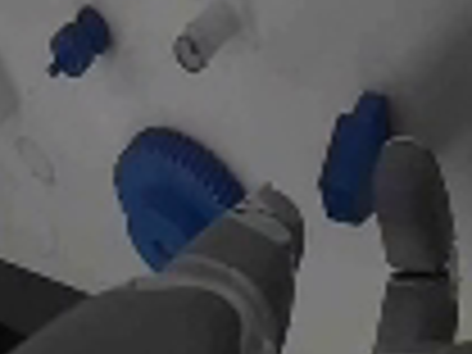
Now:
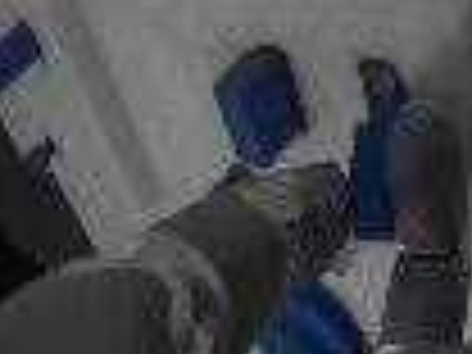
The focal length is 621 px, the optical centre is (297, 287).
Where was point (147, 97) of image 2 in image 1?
out of view
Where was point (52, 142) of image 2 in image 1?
out of view
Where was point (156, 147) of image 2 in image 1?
out of view
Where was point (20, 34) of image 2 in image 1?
out of view
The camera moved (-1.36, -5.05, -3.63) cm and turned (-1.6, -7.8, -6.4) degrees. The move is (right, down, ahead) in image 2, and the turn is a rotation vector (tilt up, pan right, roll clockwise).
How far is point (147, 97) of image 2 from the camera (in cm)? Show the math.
In image 1: out of view, so can't triangulate
Depth ≈ 25.1 cm
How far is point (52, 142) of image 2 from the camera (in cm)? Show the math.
In image 1: out of view, so can't triangulate
Depth ≈ 32.9 cm
